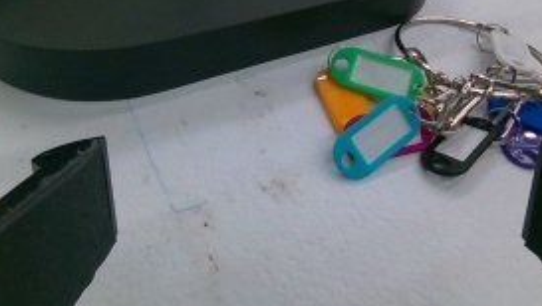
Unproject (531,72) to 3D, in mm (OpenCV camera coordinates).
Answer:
(137, -43, 223)

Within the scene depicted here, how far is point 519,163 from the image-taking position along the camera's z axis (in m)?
0.20

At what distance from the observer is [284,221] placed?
0.17 metres

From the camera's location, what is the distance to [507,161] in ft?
0.67

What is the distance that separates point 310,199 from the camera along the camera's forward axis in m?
0.18

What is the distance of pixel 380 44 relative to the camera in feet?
0.82

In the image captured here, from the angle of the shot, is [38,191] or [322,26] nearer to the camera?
[38,191]

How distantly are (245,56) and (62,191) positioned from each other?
156mm

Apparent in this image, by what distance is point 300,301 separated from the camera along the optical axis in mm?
153

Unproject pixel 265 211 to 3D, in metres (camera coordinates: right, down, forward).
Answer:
(-0.002, 0.023, 0.173)

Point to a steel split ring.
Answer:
(451,42)

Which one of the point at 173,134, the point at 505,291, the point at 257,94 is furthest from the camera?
the point at 257,94

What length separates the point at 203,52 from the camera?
200 mm

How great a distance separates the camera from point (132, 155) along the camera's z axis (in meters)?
0.18

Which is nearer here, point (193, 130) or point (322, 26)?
point (193, 130)

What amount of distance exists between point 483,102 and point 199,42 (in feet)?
0.48

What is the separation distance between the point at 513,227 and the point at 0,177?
8.24 inches

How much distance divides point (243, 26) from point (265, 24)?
0.01 meters
